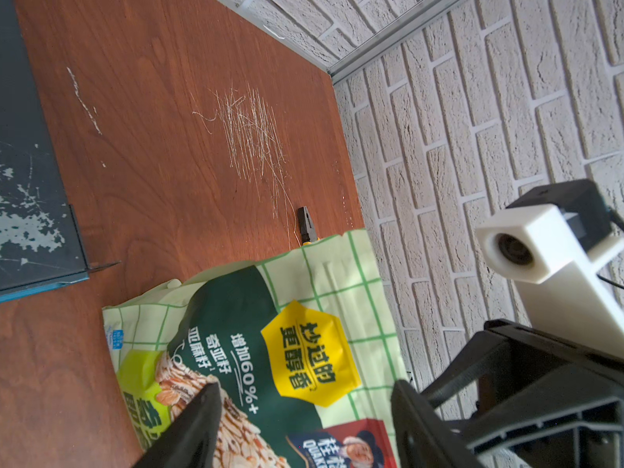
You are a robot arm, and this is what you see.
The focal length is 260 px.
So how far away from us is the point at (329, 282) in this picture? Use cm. ~12.2 centimetres
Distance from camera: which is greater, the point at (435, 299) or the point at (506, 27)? The point at (435, 299)
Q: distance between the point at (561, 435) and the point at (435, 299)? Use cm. ~49.9 centimetres
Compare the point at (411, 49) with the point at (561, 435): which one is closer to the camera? The point at (561, 435)
